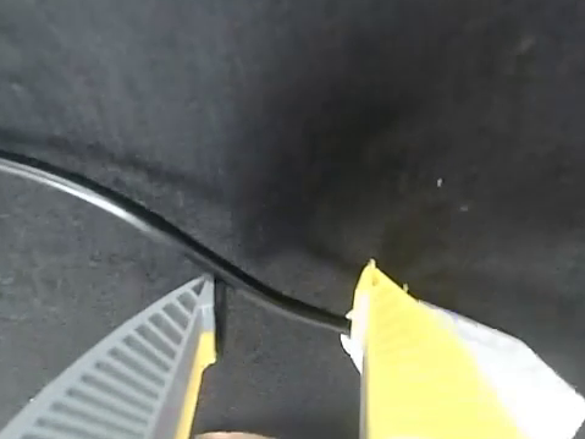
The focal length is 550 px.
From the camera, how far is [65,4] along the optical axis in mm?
85

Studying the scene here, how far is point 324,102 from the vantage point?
9.9 centimetres

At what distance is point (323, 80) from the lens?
96mm

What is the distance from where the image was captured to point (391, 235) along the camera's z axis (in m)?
0.126

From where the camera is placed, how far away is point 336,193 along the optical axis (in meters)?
0.116

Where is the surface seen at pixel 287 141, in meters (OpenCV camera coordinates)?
(-0.001, -0.015, 0.106)

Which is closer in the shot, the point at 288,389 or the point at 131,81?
the point at 131,81

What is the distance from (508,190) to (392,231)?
25 mm

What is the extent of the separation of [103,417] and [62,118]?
0.179 ft

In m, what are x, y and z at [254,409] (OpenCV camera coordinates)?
(-0.013, 0.065, 0.194)

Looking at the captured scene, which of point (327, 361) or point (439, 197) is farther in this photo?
point (327, 361)

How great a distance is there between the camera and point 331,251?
0.130 metres

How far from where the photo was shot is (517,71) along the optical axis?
95 mm

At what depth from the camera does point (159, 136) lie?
105mm

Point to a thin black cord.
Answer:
(93, 197)

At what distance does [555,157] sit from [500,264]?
0.107ft

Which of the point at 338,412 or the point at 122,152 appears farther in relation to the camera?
the point at 338,412

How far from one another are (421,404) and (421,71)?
0.054 meters
